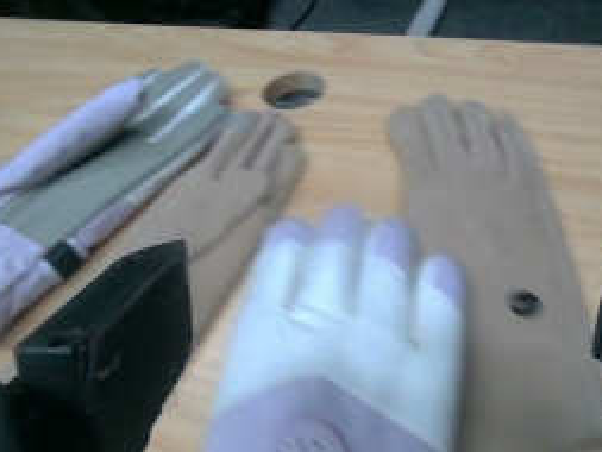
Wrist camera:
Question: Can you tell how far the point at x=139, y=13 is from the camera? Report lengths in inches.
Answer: It's roughly 56.3 in from the lens.

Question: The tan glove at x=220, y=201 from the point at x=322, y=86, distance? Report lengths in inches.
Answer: About 5.3 in.

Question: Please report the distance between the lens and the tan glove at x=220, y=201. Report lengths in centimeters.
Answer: 34.0 cm.

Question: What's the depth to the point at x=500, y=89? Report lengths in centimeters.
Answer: Close to 36.7 cm.

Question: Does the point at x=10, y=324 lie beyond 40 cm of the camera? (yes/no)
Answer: no

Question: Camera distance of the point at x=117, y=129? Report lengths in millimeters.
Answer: The depth is 349 mm.

